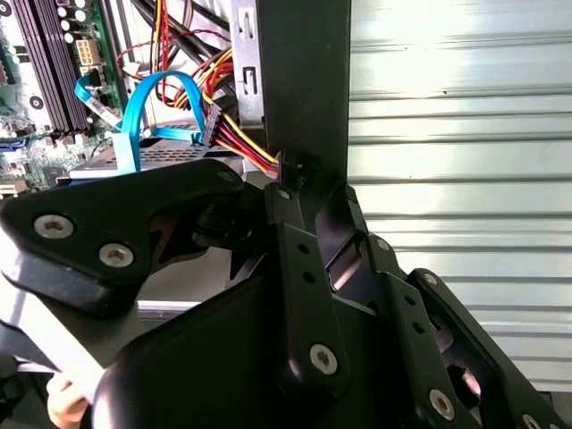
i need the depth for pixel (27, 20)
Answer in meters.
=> Approx. 0.280m.
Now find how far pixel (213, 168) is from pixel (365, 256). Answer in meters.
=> Approx. 0.059m.
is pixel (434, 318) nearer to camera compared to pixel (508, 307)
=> Yes.
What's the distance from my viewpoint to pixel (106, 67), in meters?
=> Approx. 0.299m.
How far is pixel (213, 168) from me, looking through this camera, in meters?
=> Approx. 0.112m.
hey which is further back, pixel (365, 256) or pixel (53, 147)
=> Pixel (53, 147).
